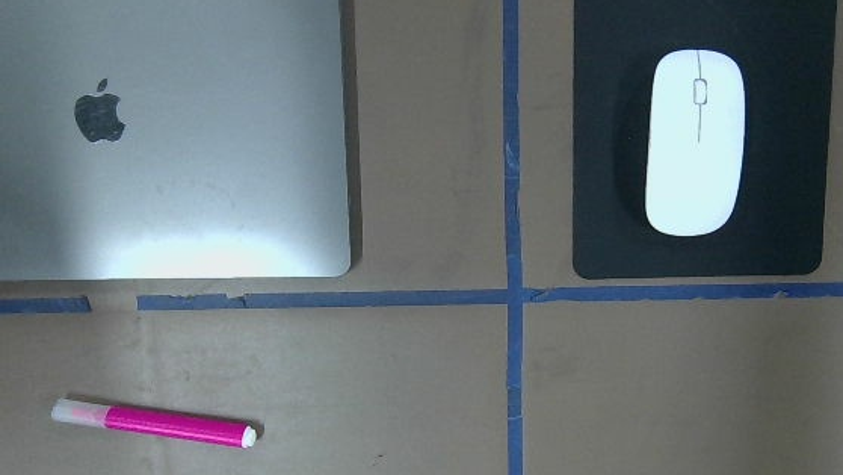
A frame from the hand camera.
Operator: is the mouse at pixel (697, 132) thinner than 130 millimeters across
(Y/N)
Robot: Y
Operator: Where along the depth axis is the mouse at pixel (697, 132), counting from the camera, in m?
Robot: about 0.425 meters
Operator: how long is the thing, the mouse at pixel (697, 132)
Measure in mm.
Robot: about 111 millimeters
